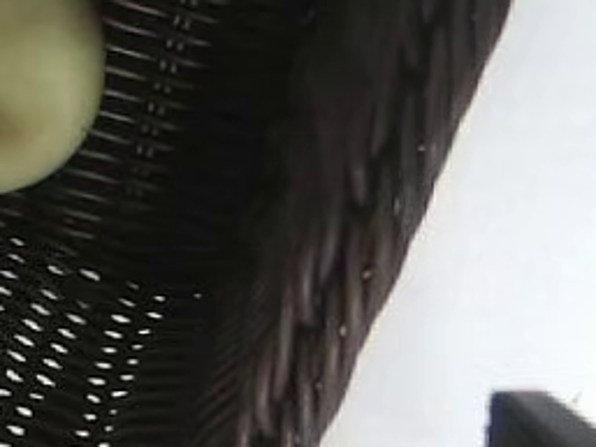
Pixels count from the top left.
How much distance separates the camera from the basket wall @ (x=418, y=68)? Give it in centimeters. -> 18.3 cm.
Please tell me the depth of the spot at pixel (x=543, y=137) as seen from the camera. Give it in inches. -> 11.4 in.
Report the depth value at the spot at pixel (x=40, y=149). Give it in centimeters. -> 26.5 cm.
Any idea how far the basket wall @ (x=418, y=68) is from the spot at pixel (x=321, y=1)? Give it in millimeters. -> 99 mm.
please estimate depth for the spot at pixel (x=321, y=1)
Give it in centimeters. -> 27.7 cm.
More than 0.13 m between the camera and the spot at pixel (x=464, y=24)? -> Yes.
